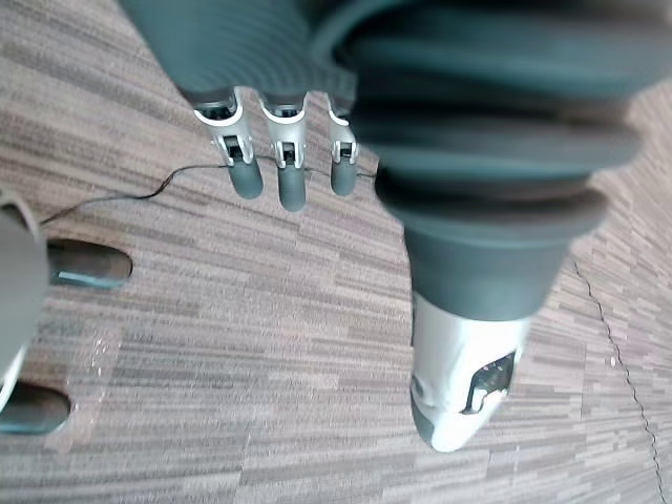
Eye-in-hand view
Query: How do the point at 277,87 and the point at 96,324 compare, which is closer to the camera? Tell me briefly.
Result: Looks like the point at 277,87.
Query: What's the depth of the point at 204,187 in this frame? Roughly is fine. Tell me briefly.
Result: Around 584 millimeters.
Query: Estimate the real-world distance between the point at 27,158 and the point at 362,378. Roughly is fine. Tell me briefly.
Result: The distance is about 725 millimeters.
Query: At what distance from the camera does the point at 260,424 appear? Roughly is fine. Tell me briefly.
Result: Depth: 626 millimeters.
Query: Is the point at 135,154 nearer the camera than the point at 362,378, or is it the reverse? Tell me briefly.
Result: It looks like the point at 135,154 is nearer.
